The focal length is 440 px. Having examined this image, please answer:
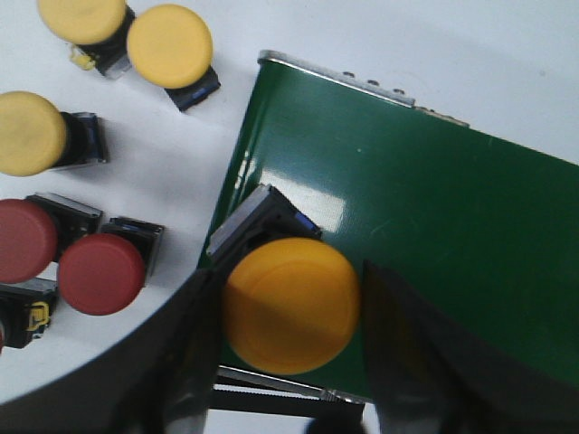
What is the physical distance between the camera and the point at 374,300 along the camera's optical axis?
0.381 feet

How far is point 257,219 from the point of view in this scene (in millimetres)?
156

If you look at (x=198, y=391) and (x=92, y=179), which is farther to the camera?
(x=92, y=179)

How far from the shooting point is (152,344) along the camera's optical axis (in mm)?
79

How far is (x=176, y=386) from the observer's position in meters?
0.08

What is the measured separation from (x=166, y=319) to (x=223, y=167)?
19.8cm

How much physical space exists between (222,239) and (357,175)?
9.0 centimetres

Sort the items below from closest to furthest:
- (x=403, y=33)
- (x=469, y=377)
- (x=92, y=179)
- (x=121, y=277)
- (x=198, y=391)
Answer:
(x=469, y=377) < (x=198, y=391) < (x=121, y=277) < (x=92, y=179) < (x=403, y=33)

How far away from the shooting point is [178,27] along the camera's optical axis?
0.20 meters

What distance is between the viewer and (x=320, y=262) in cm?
12.0

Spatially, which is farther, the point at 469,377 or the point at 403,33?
the point at 403,33

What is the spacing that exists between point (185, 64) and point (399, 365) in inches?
6.40

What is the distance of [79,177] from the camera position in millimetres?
273

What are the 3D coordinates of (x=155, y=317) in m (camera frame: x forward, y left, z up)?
(0.092, 0.028, -0.025)

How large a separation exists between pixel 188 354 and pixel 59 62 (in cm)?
24.4

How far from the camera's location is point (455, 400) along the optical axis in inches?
2.70

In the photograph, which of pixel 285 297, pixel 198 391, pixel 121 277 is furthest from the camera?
pixel 121 277

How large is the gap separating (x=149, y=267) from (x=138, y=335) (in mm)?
175

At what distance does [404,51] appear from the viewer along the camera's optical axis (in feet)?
0.97

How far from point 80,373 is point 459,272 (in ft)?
0.66

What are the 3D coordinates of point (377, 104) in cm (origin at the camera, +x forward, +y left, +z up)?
(22.2, -4.4, 4.6)

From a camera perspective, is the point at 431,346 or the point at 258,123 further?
the point at 258,123

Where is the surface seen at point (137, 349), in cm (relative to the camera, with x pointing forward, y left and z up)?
(7.8, 2.7, -2.7)
